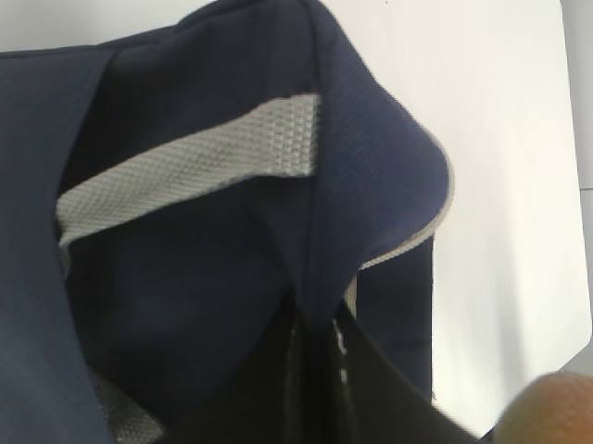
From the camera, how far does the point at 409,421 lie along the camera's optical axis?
0.066 metres

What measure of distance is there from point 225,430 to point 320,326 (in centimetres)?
3.7

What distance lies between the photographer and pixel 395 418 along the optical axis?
66mm

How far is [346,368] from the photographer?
81 millimetres

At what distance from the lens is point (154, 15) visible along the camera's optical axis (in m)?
0.276

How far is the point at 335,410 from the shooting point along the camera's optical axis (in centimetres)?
7.0

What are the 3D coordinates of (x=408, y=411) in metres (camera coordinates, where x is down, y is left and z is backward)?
(0.031, -0.017, -0.068)

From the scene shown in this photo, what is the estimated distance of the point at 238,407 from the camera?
0.230ft

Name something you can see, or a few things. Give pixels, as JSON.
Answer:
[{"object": "grey webbing strap", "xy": [185, 172]}, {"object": "bag", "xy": [232, 277]}]

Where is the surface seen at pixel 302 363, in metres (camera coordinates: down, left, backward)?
(0.030, -0.001, -0.088)

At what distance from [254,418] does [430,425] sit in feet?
0.082

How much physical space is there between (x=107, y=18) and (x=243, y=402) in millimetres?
256

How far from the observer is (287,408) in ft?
0.230

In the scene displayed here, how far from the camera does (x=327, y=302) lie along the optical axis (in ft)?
0.351
